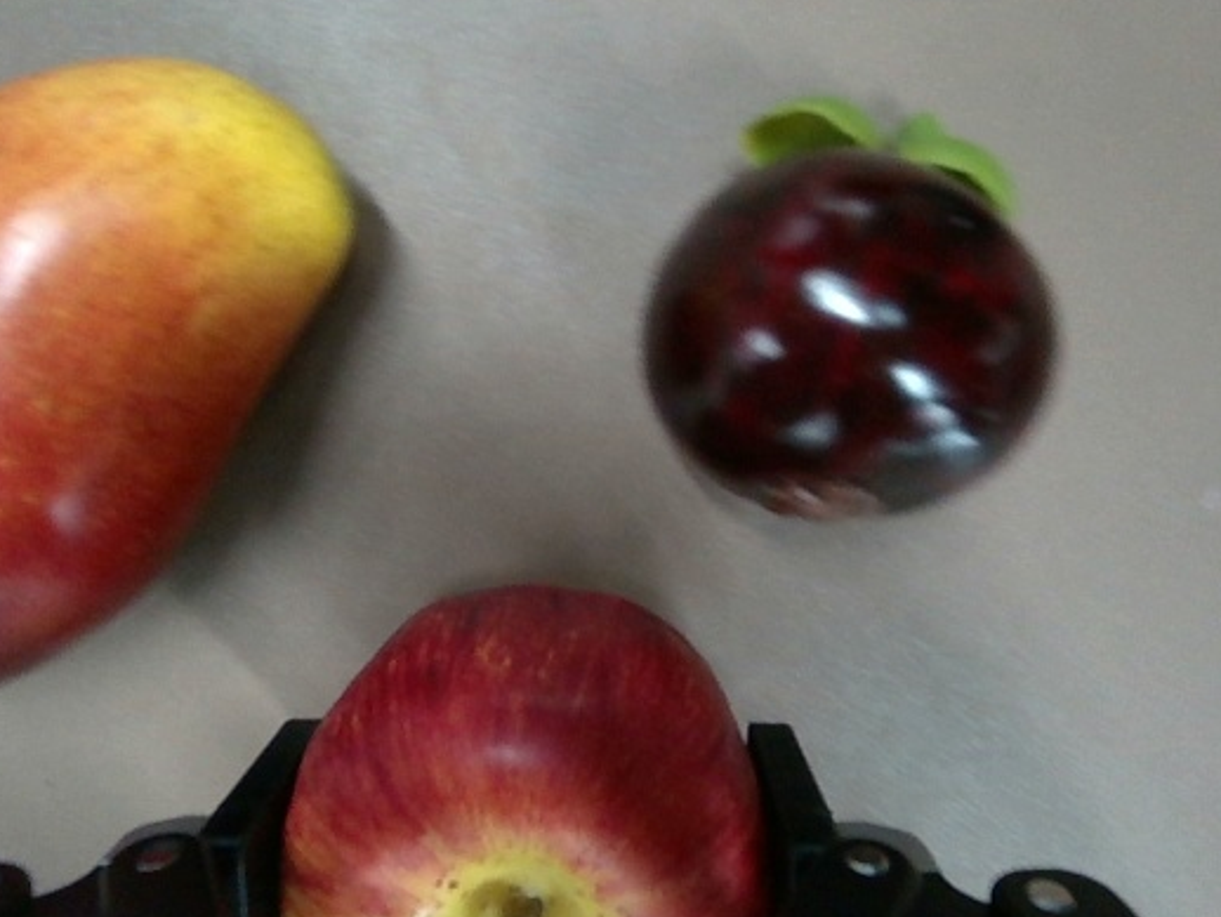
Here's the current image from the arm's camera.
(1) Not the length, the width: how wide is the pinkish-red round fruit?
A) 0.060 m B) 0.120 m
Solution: A)
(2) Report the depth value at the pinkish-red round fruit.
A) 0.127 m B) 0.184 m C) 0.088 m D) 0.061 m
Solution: A)
